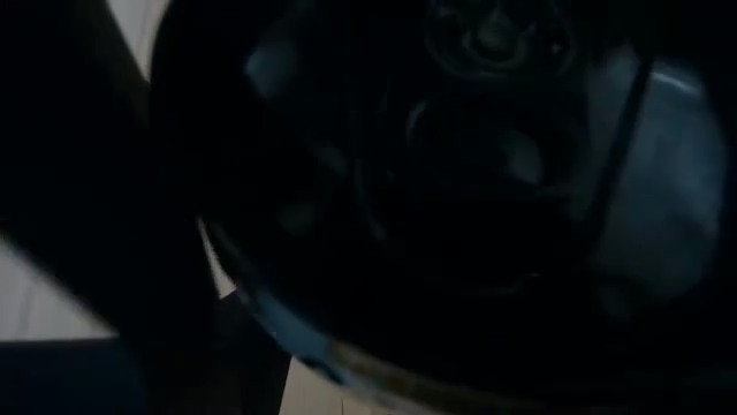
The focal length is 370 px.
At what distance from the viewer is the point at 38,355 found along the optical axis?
0.03 metres

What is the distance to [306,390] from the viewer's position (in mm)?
211

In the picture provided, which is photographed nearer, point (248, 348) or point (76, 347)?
point (76, 347)

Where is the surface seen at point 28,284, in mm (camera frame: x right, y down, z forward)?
(-215, 46, 231)

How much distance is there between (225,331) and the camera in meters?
0.06

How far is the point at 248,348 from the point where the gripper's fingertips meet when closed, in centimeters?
5.9

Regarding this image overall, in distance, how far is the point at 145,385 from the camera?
3.6 cm

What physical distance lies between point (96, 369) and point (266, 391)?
40 mm

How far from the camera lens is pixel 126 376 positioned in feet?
0.11

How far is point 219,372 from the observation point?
0.163 feet

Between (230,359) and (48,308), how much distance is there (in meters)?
0.25

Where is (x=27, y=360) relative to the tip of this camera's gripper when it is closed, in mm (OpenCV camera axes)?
(-41, -6, -76)

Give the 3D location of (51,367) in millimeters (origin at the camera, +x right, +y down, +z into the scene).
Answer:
(-29, 14, 34)

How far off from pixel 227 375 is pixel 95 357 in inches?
0.85

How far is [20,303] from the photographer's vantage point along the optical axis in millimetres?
226

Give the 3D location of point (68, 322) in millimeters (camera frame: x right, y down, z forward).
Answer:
(-183, 67, 223)

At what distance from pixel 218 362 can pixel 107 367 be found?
0.71 inches

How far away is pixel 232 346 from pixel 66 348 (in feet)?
0.08

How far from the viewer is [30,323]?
221 millimetres

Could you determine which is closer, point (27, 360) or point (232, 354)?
point (27, 360)

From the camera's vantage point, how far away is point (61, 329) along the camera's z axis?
221 mm
